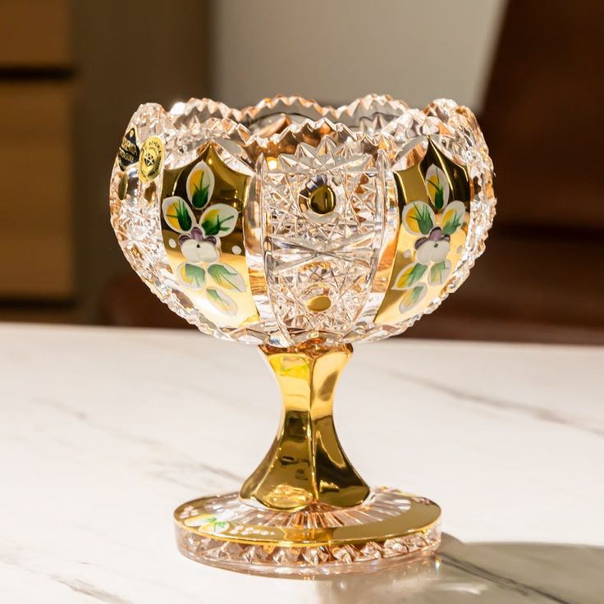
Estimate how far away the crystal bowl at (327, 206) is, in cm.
101.9
